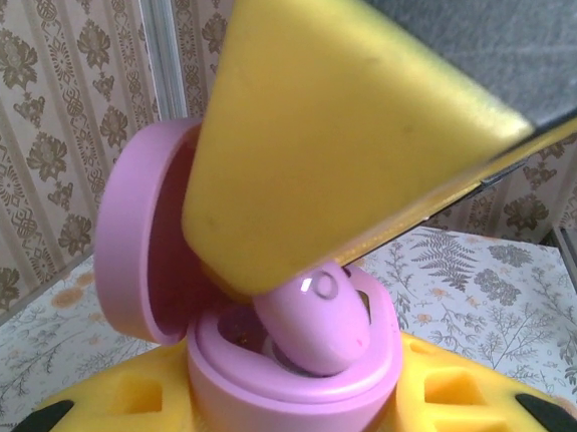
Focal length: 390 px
1. Report the depth value at the smooth pink earbud near (314, 323). No need to be exact.
57 mm
2. Please report the distance between the lens and the point at (82, 105). No need to be exact.
608 mm
3. Please determine whether the point at (47, 202) is closer to the camera than the point at (11, 368). Yes or no?
no
